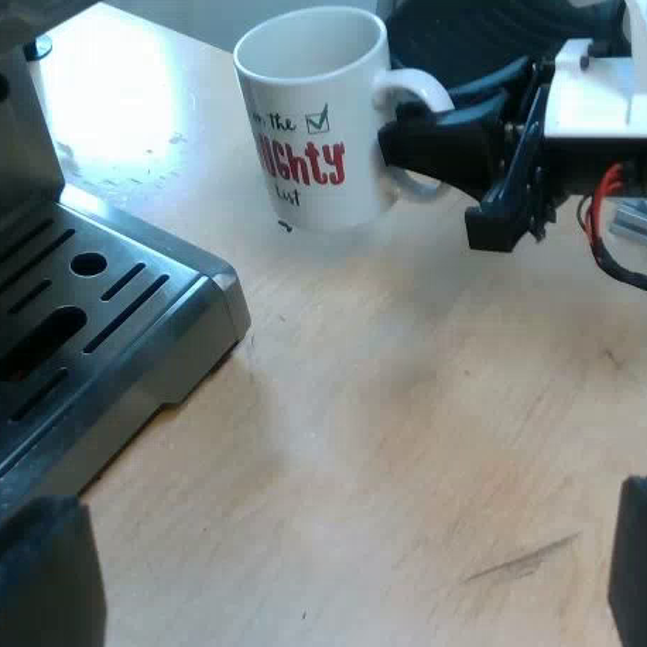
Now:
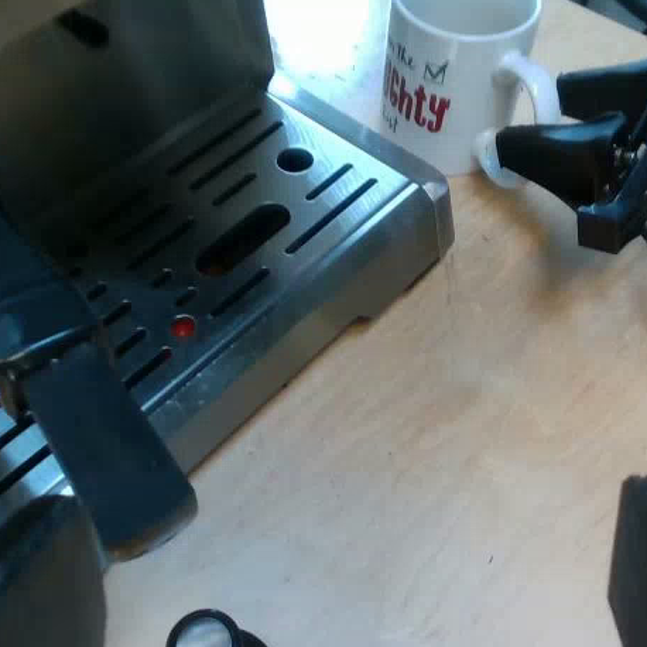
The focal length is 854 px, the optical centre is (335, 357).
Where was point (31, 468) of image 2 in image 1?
out of view
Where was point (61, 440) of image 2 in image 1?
out of view
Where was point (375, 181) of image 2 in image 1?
[167, 277]
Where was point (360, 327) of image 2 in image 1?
[169, 413]
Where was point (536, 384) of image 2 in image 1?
[336, 447]
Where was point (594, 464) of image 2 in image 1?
[392, 512]
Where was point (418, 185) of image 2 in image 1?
[208, 277]
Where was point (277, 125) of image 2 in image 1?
[69, 232]
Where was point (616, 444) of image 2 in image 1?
[411, 491]
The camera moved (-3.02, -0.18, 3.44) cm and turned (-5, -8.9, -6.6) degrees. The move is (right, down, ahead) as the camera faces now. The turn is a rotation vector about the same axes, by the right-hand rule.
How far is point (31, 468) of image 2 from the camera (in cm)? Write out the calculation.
Same point in image 1: out of view, so can't triangulate
Depth ~ 32.8 cm
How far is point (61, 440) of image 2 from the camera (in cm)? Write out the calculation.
Same point in image 1: out of view, so can't triangulate
Depth ~ 17.8 cm
